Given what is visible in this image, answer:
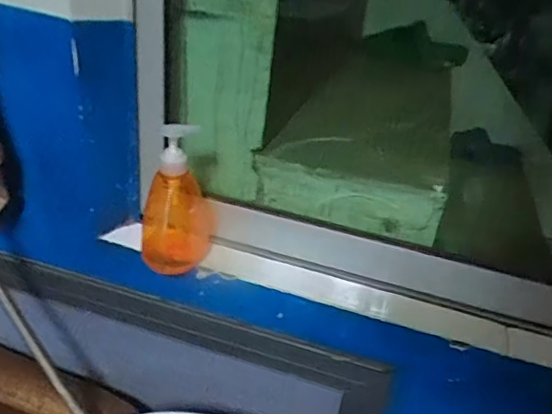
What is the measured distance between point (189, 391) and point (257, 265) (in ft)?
0.725

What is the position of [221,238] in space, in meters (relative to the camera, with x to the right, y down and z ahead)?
(-0.072, 0.042, 0.677)

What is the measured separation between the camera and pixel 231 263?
68.3cm

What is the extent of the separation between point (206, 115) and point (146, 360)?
0.353 meters

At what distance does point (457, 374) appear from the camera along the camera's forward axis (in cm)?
58.8

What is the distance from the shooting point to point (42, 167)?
2.102 ft

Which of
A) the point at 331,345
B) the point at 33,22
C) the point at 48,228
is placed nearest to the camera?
the point at 33,22

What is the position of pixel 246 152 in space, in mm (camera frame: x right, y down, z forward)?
(-40, -73, 686)

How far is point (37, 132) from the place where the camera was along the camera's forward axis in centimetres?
61.9

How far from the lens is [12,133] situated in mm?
626

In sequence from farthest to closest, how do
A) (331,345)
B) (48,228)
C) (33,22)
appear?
(48,228) > (331,345) > (33,22)

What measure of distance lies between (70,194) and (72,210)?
0.023 metres

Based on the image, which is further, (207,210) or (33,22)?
(207,210)

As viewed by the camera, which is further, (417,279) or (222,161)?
(222,161)

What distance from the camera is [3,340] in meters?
0.823

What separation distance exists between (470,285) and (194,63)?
431 millimetres

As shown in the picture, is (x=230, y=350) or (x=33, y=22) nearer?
(x=33, y=22)

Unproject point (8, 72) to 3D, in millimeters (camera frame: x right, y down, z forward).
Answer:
(-305, -154, 587)

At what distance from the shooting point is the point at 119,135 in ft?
2.077

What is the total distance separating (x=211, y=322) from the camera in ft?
2.151

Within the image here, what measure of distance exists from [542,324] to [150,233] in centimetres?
47.7

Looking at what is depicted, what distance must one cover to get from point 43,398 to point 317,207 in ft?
1.486

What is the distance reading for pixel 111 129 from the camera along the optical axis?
0.624 m
